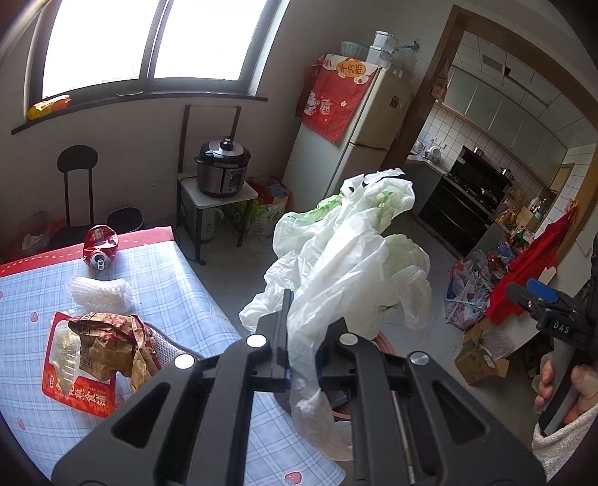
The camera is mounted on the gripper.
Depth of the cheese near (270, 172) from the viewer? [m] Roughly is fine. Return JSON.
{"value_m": null}
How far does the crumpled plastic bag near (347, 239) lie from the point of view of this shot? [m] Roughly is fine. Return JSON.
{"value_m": 0.1}
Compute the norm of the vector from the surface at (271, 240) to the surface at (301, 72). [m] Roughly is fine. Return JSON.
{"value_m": 1.3}
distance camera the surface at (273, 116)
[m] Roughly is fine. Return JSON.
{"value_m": 1.4}
